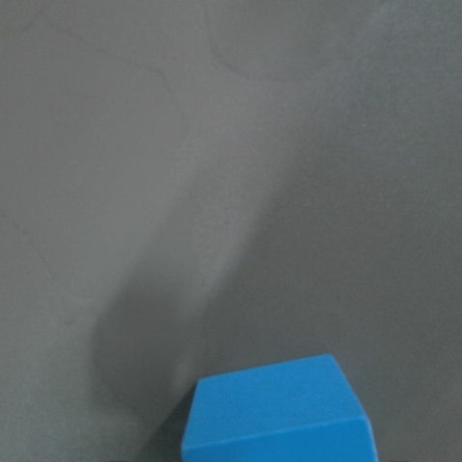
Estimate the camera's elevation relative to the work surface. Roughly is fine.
15 cm
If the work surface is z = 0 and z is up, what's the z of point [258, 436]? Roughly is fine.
6 cm
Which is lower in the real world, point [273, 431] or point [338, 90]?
Point [338, 90]
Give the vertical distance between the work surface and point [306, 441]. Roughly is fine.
6 cm
